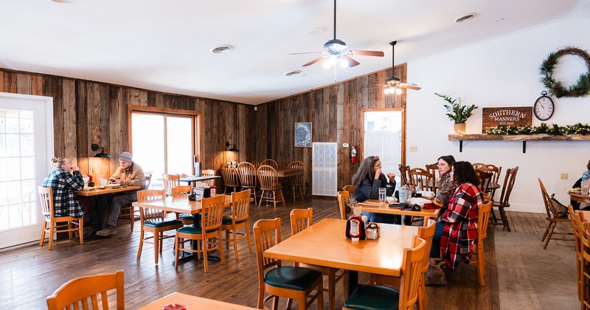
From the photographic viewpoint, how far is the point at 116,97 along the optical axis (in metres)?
6.28

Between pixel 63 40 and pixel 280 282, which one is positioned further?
pixel 63 40

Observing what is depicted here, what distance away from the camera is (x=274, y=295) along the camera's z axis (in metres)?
2.53

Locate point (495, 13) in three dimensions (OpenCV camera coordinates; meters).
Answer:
(3.17, -2.24, 5.86)

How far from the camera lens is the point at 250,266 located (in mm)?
4199

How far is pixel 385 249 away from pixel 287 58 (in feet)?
14.3

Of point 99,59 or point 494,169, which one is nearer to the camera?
point 99,59

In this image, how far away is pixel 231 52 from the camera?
538 cm

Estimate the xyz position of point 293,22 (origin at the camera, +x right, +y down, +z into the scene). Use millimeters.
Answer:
(-23, -1634, 4566)

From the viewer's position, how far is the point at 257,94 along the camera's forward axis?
8.64 metres

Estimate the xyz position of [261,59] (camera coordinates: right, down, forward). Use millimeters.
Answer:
(-539, -1534, 5941)

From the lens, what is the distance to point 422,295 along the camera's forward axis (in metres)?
2.55

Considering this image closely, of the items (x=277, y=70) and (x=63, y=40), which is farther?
(x=277, y=70)

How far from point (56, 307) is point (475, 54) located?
8.27m

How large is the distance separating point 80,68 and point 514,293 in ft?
19.2

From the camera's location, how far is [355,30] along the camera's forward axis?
5.46 metres

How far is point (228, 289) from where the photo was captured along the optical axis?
11.6 feet

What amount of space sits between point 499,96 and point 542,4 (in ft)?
6.79

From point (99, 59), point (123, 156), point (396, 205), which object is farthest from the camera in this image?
point (123, 156)

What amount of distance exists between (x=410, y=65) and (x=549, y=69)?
263 cm

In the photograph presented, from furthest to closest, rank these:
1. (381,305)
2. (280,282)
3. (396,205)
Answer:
(396,205) > (280,282) > (381,305)

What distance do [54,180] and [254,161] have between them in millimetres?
5014

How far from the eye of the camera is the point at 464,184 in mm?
3459
